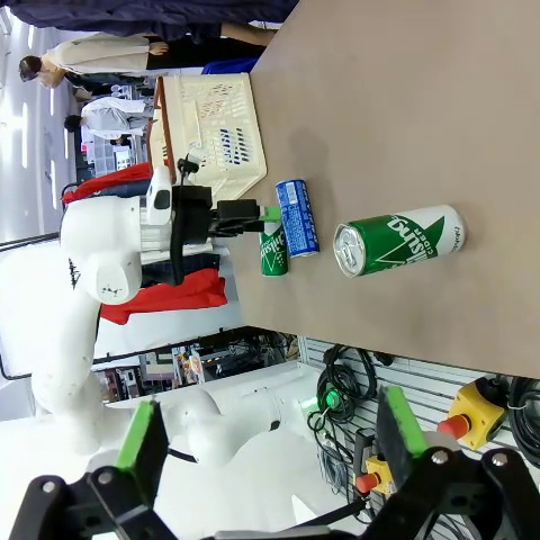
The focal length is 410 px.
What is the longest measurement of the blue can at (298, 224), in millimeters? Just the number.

133

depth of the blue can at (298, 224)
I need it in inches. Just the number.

26.7

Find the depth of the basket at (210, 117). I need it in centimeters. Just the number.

80.6

